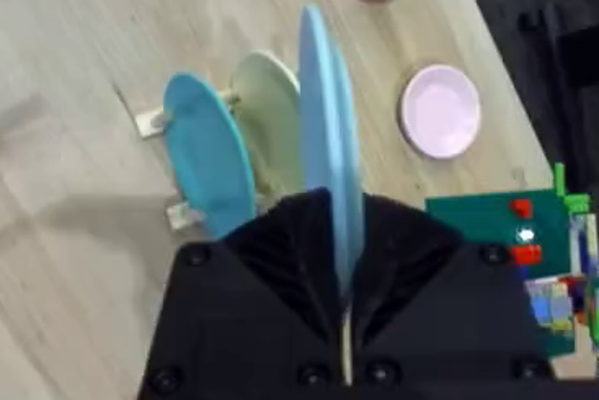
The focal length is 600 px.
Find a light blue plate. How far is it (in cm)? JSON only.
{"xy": [204, 139], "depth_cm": 36.8}
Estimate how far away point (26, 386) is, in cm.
39.3
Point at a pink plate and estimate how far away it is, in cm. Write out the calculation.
Pixel: (439, 106)
Edges: (440, 66), (440, 157)
Size in pixels = 157 - 66 = 91 px
Physical size ~ 7.9 cm
Depth = focal length * physical size / size in pixels = 600 * 7.9 / 91 = 52.1 cm
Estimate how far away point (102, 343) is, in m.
0.412
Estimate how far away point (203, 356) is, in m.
0.117
